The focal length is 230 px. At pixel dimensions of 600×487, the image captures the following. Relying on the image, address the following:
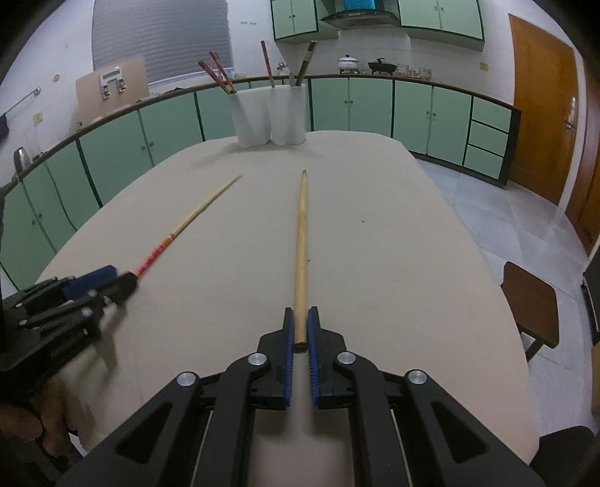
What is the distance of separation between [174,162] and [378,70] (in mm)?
2354

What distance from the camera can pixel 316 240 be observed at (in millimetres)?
187

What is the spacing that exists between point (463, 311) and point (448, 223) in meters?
0.109

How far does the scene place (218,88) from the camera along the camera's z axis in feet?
4.305

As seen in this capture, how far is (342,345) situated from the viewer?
9.1 cm

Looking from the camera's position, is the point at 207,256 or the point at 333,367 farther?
the point at 207,256

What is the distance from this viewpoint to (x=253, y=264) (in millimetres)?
171

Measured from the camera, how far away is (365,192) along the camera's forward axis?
0.247 m

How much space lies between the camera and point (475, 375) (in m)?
0.088

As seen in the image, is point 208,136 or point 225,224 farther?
point 208,136

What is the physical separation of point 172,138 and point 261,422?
5.535ft

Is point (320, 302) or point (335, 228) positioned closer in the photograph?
point (320, 302)

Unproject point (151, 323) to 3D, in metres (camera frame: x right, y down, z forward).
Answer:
(-0.104, 0.048, 0.132)

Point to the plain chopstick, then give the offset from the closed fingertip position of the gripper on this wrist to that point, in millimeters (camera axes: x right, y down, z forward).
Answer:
(300,259), offset (-1, -34, 38)

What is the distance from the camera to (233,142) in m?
0.491

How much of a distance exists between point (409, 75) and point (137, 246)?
7.986ft

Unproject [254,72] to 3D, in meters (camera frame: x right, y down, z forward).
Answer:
(-0.512, -2.060, 1.956)

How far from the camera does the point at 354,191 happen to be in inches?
9.80
